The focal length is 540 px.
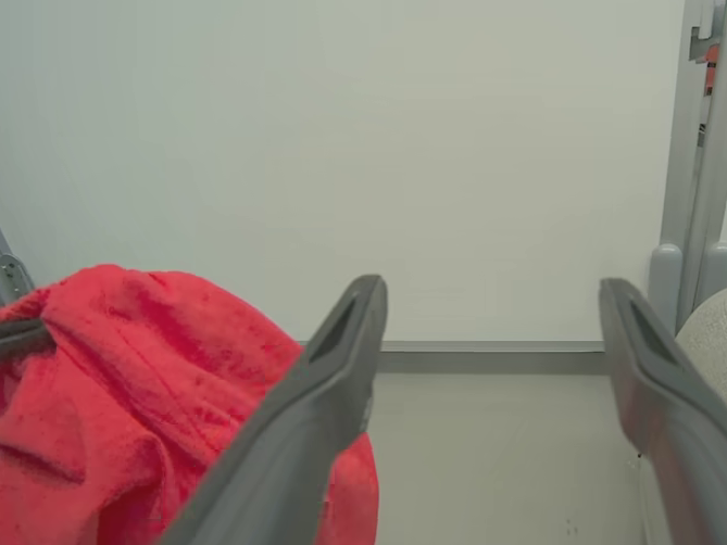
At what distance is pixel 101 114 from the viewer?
745 millimetres

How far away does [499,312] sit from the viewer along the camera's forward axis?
0.74 m

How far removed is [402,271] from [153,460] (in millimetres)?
559

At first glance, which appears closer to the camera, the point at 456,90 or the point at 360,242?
the point at 456,90

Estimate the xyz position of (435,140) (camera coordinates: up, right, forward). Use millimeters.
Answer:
(161, 88, 641)

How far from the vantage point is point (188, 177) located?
759 mm

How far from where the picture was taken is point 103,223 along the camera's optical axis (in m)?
0.83

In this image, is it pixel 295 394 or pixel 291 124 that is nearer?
pixel 295 394

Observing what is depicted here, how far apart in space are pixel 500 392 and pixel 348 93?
46.8 centimetres

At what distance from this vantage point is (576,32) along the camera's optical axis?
53.7 cm

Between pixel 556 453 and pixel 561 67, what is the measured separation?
47.8cm

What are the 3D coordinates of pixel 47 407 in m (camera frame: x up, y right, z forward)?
(-0.047, -0.108, 0.209)

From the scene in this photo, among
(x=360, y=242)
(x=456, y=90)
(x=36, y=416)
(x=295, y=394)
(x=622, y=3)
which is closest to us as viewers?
(x=295, y=394)

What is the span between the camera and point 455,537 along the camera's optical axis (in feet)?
1.96

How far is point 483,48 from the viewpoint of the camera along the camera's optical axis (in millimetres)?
574

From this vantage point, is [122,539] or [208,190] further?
[208,190]

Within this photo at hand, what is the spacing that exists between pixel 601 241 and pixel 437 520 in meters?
0.40

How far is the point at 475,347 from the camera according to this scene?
0.78m

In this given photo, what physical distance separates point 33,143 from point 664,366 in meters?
0.89

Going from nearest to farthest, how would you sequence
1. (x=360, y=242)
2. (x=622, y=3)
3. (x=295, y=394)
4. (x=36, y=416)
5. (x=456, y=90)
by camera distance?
(x=295, y=394), (x=36, y=416), (x=622, y=3), (x=456, y=90), (x=360, y=242)

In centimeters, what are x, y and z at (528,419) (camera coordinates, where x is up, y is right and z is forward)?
(-20.6, 22.8, 71.6)

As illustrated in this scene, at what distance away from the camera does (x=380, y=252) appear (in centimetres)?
74.0

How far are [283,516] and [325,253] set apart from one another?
0.70 metres
